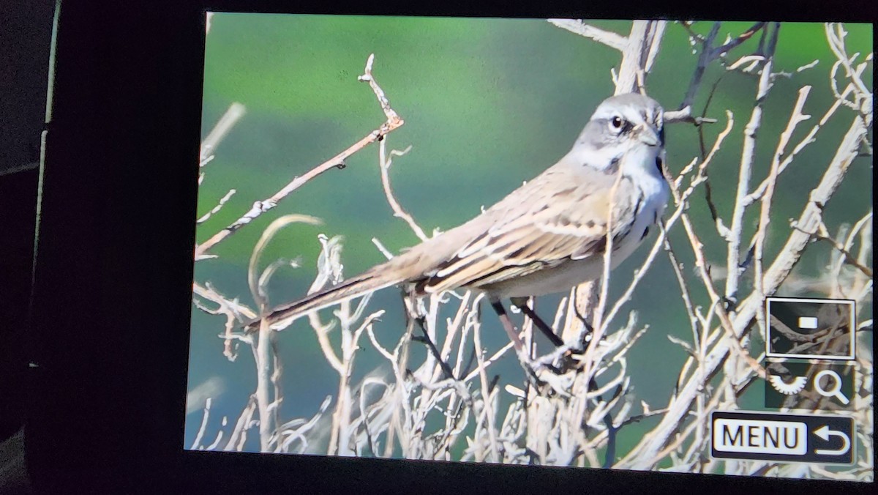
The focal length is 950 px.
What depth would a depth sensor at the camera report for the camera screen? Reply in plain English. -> Along the camera's viewing axis, the camera screen is 87 millimetres out.
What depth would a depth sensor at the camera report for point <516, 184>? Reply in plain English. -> Along the camera's viewing axis, point <516, 184> is 89 millimetres out.
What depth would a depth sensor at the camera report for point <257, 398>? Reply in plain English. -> Along the camera's viewing axis, point <257, 398> is 90 millimetres out.
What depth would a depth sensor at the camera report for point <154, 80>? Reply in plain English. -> Along the camera's viewing axis, point <154, 80> is 92 millimetres out.
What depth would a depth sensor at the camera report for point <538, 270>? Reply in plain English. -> Along the camera's viewing axis, point <538, 270> is 87 millimetres out.
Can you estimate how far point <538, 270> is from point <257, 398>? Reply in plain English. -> Measured in 3D, the distance from point <257, 398> to point <538, 270> is 29 millimetres.
